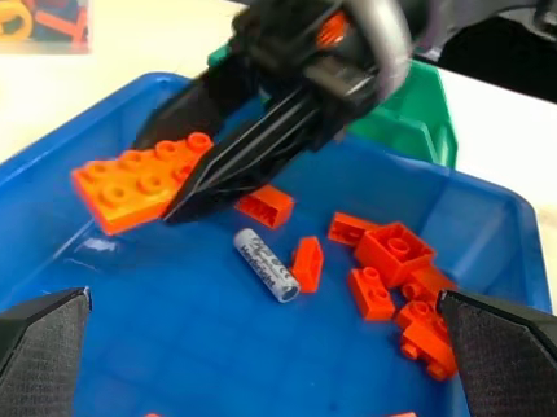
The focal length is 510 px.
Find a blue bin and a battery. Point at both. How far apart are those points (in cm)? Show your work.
Blue bin: at (266, 380), depth ~ 22.4 cm
Battery: at (266, 264), depth ~ 26.1 cm
Offset across the image ~ 5.1 cm
Depth offset = 26.1 - 22.4 = 3.7 cm
Distance = sqrt(offset across the image**2 + depth offset**2) = sqrt(5.1**2 + 3.7**2) = 6.3 cm
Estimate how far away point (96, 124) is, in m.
0.252
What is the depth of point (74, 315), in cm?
9.4
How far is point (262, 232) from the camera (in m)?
0.301
